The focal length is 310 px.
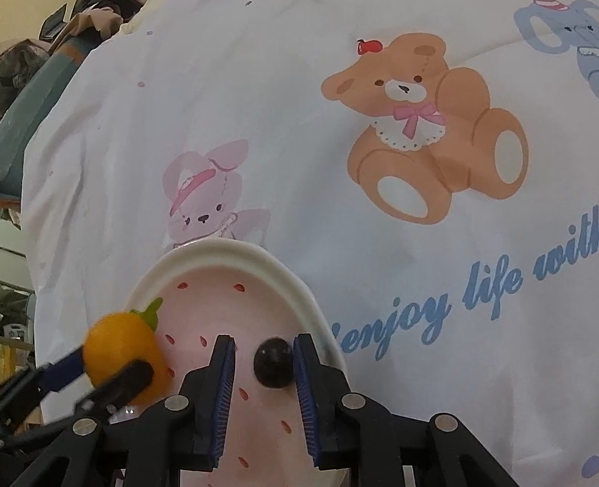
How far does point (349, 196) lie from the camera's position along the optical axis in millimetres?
162

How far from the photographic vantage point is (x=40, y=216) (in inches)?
13.39

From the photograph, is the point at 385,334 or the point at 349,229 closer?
the point at 385,334

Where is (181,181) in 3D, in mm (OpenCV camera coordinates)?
(-101, -55, 251)

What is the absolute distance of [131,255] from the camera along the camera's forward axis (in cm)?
24.3

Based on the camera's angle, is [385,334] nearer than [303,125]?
Yes

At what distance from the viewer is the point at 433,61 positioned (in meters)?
0.157

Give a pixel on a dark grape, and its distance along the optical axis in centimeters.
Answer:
(273, 363), 14.5 centimeters

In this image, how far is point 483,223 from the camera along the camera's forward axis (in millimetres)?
125

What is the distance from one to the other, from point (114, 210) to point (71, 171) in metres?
0.189

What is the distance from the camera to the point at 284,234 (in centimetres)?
17.8

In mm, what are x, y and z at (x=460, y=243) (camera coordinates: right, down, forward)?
(74, -1, 129)

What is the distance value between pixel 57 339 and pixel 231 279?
0.258 metres

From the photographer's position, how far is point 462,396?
0.343 feet

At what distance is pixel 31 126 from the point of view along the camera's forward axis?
37.9 cm

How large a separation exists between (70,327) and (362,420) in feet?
1.072

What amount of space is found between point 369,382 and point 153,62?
16.90 inches

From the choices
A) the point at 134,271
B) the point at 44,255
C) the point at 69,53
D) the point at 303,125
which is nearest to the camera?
the point at 303,125
